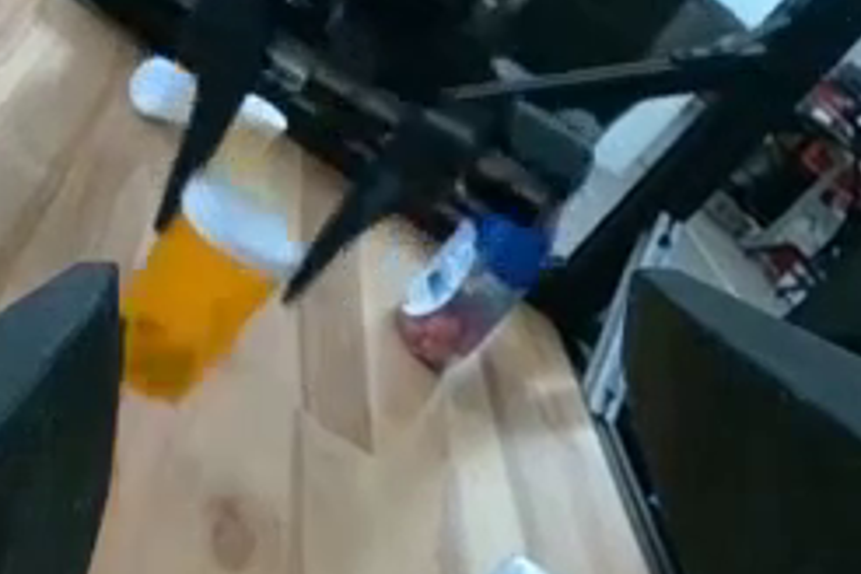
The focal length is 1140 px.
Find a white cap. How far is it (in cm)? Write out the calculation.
Position in the image: (239, 222)
Edges: (186, 196), (298, 260)
Apparent size = sqrt((298 - 186)^2 + (260 - 196)^2) = 129 px
True size ≈ 4.3 cm
Distance = focal length * true size / apparent size = 1140 * 4.3 / 129 = 38.0 cm
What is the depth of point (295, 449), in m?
0.468
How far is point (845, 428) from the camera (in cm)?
7.3
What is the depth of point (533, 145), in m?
0.407
